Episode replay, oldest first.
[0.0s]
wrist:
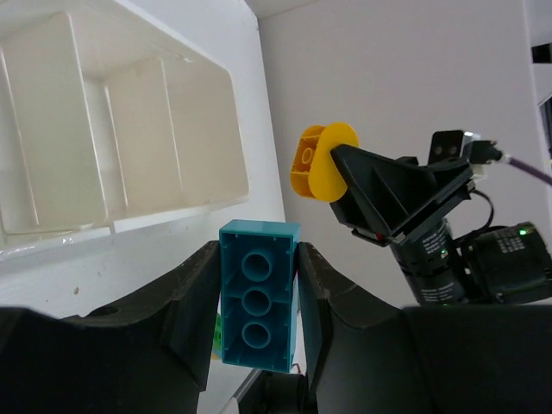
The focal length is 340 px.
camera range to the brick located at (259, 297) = 0.144 metres
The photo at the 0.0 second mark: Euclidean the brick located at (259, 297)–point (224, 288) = 0.015 metres
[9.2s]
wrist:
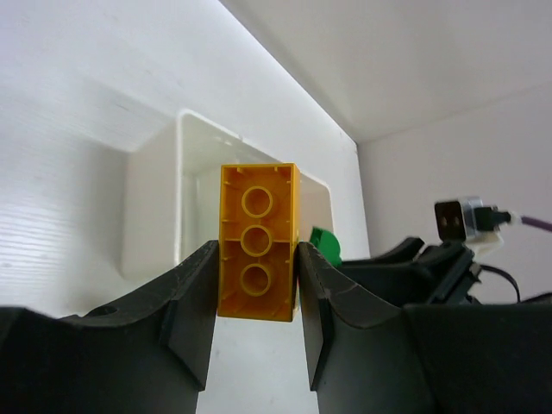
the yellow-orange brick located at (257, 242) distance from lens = 0.139 metres
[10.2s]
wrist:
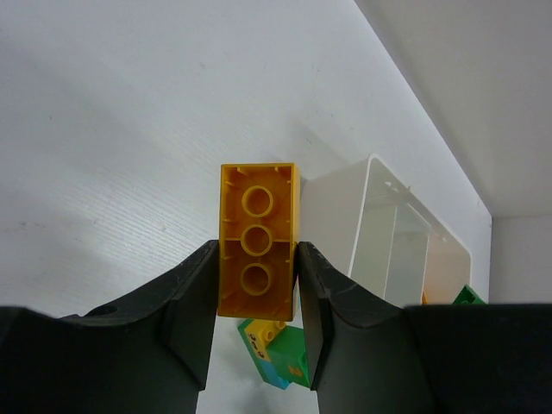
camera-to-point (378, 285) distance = 0.359 metres
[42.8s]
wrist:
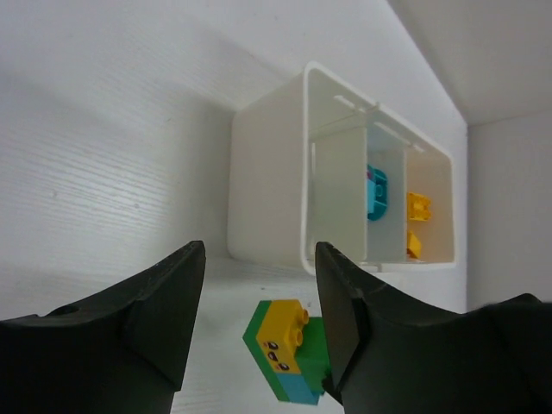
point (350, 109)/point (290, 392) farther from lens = point (350, 109)
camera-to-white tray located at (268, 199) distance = 0.242 metres
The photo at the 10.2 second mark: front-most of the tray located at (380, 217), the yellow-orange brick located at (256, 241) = the yellow-orange brick
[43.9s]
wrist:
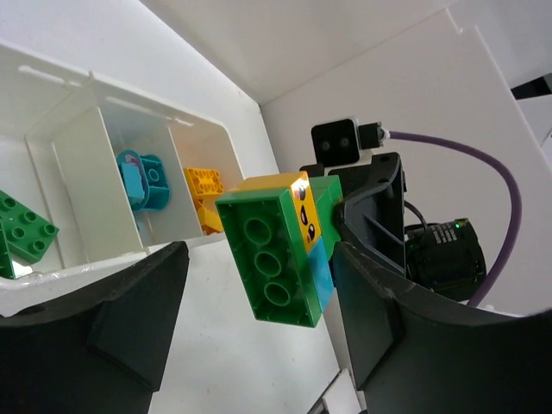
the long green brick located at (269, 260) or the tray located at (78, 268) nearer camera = the long green brick
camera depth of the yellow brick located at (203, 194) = 0.368 metres
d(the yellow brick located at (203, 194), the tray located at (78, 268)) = 0.191 metres
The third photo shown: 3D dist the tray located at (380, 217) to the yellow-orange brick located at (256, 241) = 0.287 metres
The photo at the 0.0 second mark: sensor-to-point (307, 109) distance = 0.806 metres
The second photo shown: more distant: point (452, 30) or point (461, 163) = point (461, 163)
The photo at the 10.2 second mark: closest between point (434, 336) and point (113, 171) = point (434, 336)
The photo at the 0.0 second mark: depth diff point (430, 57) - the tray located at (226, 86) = 0.365 metres
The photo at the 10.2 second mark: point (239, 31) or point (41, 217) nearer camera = point (41, 217)
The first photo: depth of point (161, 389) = 0.069 metres
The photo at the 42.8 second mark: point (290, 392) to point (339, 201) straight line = 0.179 metres
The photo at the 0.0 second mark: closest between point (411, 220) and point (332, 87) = point (411, 220)
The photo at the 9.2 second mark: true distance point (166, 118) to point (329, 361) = 0.366 metres
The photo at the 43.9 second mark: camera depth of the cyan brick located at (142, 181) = 0.318 metres
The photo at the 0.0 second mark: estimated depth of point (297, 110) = 0.813 metres
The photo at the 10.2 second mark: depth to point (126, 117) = 0.253 metres
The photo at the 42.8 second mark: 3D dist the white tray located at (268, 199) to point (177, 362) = 0.147 metres
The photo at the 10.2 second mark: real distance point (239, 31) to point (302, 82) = 0.096 metres
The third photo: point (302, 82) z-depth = 0.401 metres
